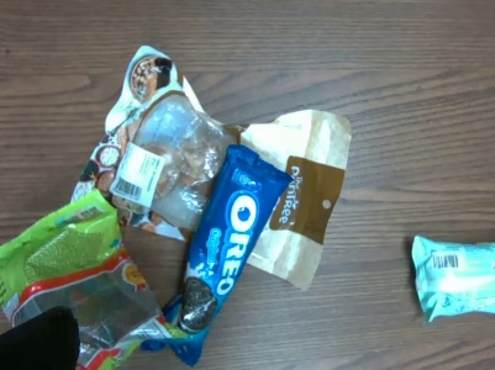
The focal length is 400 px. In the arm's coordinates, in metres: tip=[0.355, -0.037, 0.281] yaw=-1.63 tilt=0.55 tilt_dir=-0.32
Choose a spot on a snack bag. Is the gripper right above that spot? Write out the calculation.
Snack bag: pixel (63, 267)
Where the gripper would land: (235, 251)
Offset right in the image ≈ -0.133 m
Offset up in the image ≈ -0.012 m
Image right, in the arm's axes = (cos(yaw), sin(yaw)) = (cos(-1.63), sin(-1.63)) = (-0.059, -0.998)
Image up, in the arm's axes = (-sin(yaw), cos(yaw)) = (0.998, -0.059)
Move = offset right × image right + offset up × image up = -0.133 × (-0.059, -0.998) + (-0.012) × (0.998, -0.059) = (-0.004, 0.133) m
Goal = tip + move = (0.355, -0.037) + (-0.004, 0.133) = (0.351, 0.096) m
Length of the move = √((-0.004)² + 0.133²) = 0.133 m
Lined up (within 0.02 m)? 0.133 ≥ 0.02, so no
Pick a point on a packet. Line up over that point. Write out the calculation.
Packet: pixel (467, 283)
Where the gripper would land: (235, 251)
Offset right in the image ≈ 0.226 m
Offset up in the image ≈ -0.033 m
Image right, in the arm's axes = (cos(yaw), sin(yaw)) = (cos(-1.63), sin(-1.63)) = (-0.059, -0.998)
Image up, in the arm's axes = (-sin(yaw), cos(yaw)) = (0.998, -0.059)
Move = offset right × image right + offset up × image up = 0.226 × (-0.059, -0.998) + (-0.033) × (0.998, -0.059) = (-0.046, -0.224) m
Goal = tip + move = (0.355, -0.037) + (-0.046, -0.224) = (0.309, -0.261) m
Length of the move = √((-0.046)² + (-0.224)²) = 0.229 m
Lined up before the move (within 0.02 m)? 0.229 ≥ 0.02, so no
